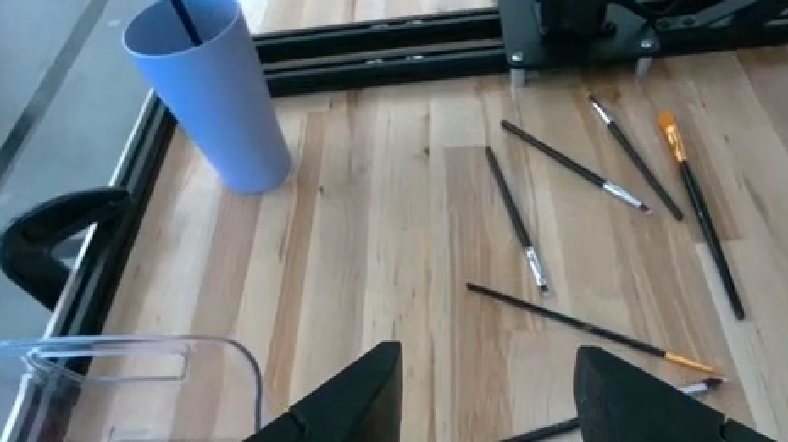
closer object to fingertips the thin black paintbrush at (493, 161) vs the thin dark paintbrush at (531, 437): thin dark paintbrush
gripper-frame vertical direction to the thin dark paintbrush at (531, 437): down
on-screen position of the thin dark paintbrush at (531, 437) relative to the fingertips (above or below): below
